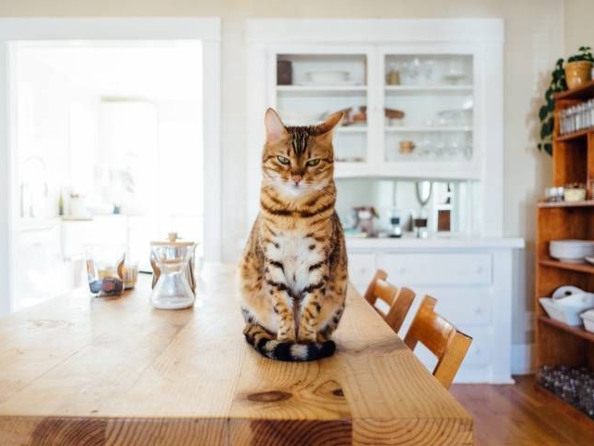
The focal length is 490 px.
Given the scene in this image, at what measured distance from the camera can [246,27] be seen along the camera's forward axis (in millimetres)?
3050

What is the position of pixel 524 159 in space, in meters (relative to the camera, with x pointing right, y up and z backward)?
(1.46, 0.41, -3.13)

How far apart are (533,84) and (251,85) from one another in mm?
1797

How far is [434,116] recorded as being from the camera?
318cm

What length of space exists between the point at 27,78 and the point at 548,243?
14.4ft

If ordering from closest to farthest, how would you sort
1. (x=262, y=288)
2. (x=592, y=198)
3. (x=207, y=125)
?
1. (x=262, y=288)
2. (x=592, y=198)
3. (x=207, y=125)

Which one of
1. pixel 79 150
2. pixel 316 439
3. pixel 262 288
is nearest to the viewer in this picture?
pixel 316 439

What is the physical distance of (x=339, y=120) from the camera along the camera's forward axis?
83 cm

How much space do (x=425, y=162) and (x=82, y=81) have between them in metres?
4.16

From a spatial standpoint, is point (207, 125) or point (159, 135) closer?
point (207, 125)

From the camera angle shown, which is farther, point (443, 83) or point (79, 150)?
point (79, 150)

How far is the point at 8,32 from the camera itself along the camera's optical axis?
10.0 ft

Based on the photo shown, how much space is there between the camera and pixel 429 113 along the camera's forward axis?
3189 mm

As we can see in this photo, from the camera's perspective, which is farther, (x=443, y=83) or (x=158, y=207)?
(x=158, y=207)

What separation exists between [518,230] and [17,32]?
3410 mm

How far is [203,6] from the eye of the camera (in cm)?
306

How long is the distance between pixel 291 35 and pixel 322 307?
8.39 feet

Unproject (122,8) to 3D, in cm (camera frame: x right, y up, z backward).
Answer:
(-109, 134, -306)

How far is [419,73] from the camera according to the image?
3.14 m

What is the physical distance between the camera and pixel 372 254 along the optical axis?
9.38ft

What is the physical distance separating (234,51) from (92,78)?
2.95 m

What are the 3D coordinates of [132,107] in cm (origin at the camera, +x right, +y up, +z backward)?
(-208, 146, -615)

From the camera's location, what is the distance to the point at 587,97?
2.75m
